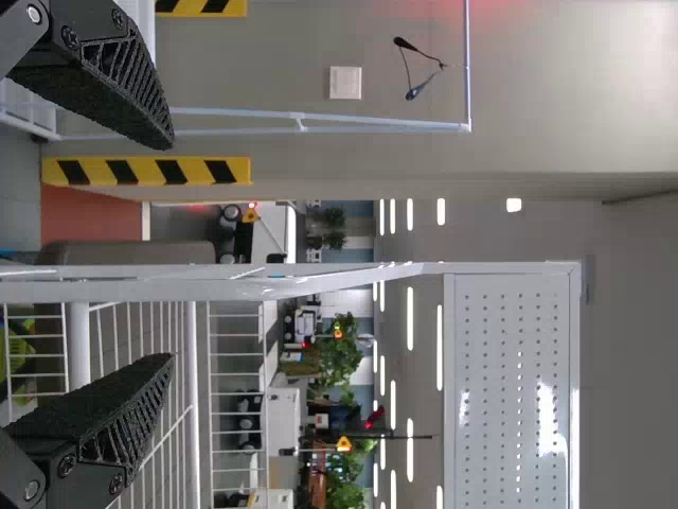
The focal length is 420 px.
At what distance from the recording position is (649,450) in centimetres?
203.1

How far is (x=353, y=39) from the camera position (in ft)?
5.188

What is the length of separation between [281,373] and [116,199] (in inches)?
251.29

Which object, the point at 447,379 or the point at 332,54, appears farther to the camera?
the point at 332,54

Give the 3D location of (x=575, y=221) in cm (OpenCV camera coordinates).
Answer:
(152.8, -18.8, 266.0)

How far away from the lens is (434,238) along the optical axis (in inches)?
250.50

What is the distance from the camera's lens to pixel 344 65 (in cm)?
157.9

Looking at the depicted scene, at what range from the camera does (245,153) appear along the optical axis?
158.4cm

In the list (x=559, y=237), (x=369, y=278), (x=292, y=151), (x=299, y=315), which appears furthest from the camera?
(x=299, y=315)

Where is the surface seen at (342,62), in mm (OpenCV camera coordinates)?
(17, -717, 1580)

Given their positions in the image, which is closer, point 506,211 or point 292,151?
point 292,151

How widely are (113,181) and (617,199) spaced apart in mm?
2452

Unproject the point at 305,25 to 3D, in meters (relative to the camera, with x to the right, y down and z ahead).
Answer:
(-0.125, -0.859, 1.583)

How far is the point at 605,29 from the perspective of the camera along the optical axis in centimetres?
158.6

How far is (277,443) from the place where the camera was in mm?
4762

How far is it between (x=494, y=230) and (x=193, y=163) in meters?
3.227

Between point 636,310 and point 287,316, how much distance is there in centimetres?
775.2

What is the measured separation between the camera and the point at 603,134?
157.9cm

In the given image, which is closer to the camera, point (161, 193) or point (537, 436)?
point (537, 436)

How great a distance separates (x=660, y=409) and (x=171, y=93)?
2.597 metres

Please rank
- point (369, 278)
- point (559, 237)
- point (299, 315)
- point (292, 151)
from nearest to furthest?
point (369, 278), point (292, 151), point (559, 237), point (299, 315)

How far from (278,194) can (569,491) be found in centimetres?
168.7

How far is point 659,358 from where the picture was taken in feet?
6.466
